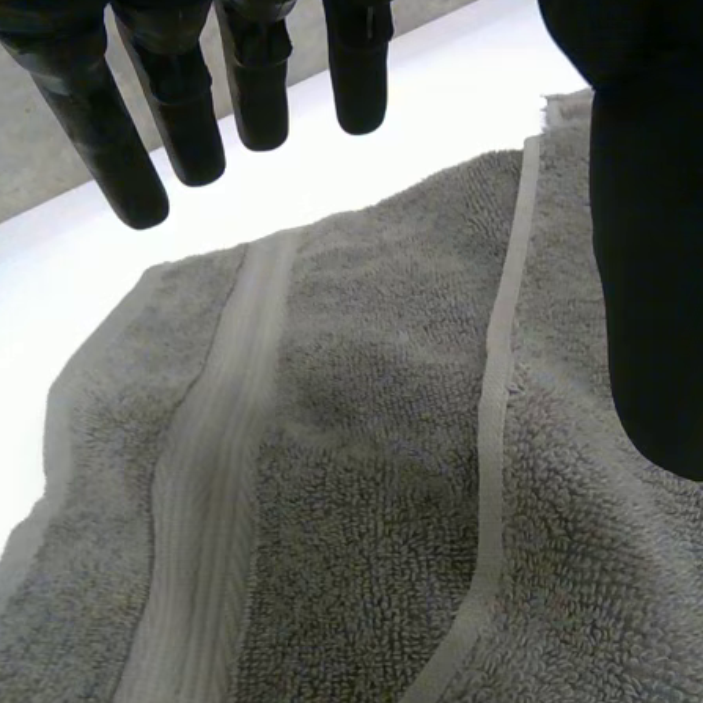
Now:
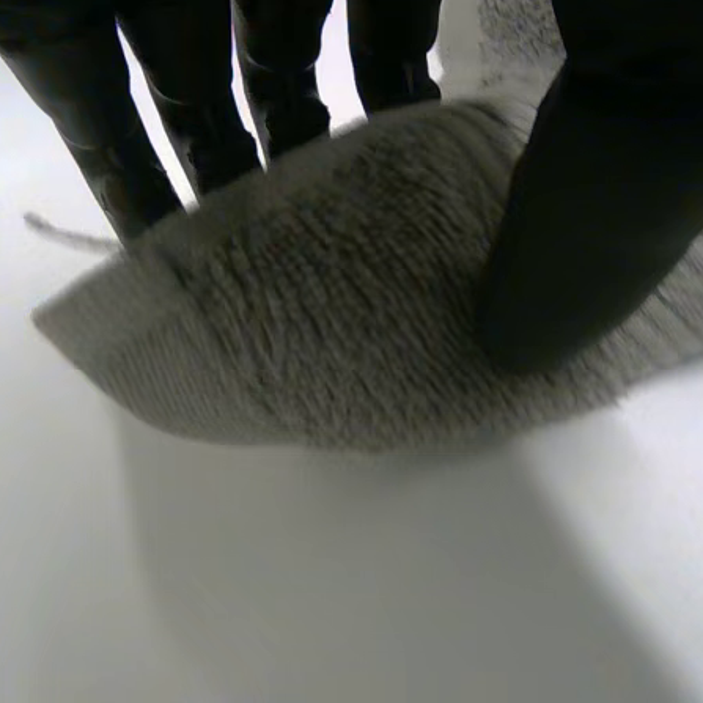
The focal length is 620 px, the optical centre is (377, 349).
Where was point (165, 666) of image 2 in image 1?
out of view
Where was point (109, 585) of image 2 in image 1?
out of view
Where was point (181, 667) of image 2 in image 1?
out of view
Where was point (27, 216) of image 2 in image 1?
out of view
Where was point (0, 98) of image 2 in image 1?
out of view
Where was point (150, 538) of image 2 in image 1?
out of view
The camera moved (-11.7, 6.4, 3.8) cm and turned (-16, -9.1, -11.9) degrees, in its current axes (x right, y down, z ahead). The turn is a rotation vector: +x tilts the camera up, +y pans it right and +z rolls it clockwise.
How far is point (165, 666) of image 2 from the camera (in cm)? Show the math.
In image 1: out of view, so can't triangulate
Depth by eye ≈ 13.7 cm
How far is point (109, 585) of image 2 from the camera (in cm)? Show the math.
In image 1: out of view, so can't triangulate
Depth by eye ≈ 14.9 cm
